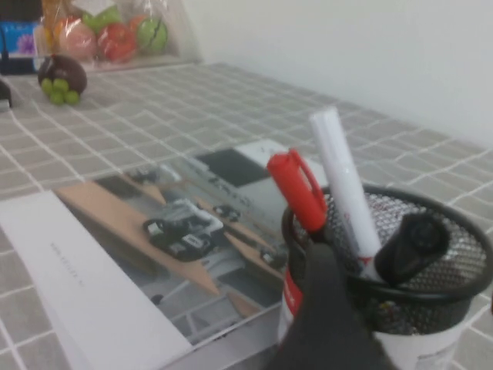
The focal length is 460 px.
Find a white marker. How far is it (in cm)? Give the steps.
Location: (339, 181)
Endpoints: (330, 192), (361, 182)
Apparent size = sqrt((361 - 330)^2 + (192 - 182)^2) = 33 px
Actual size: about 1.5 cm
Depth = focal length * actual size / apparent size = 460 * 1.5 / 33 = 20.9 cm
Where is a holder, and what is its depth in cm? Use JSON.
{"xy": [420, 312], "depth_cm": 18.2}
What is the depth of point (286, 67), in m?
0.853
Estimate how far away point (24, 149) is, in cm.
50.0
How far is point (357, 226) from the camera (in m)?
0.227
